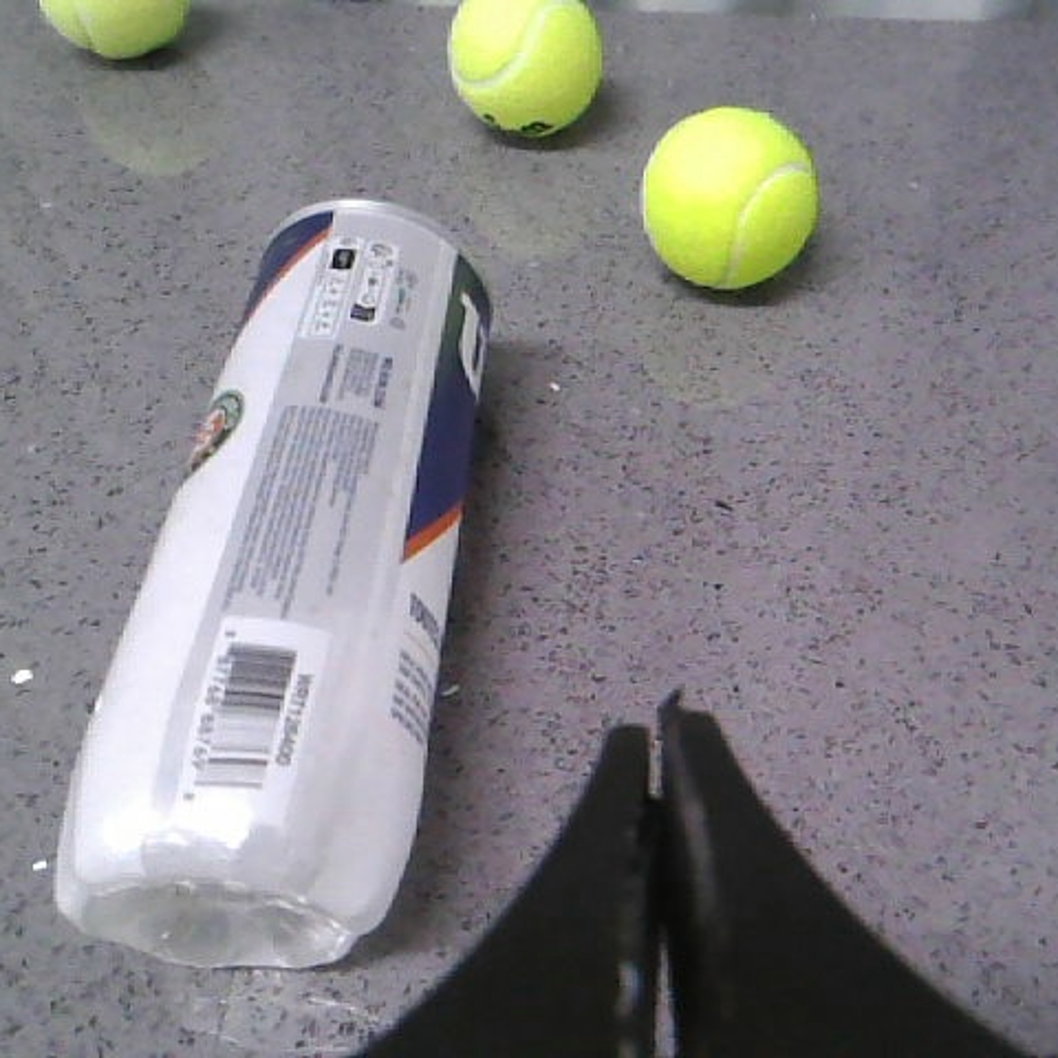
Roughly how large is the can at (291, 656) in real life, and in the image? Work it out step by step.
Actual span ≈ 21.2 cm
Edges: (192, 965), (432, 225)
Span in pixels = sqrt((432 - 192)^2 + (965 - 225)^2) = 778 px
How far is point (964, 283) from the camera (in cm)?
44.1
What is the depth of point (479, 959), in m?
0.072
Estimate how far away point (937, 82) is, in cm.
55.1
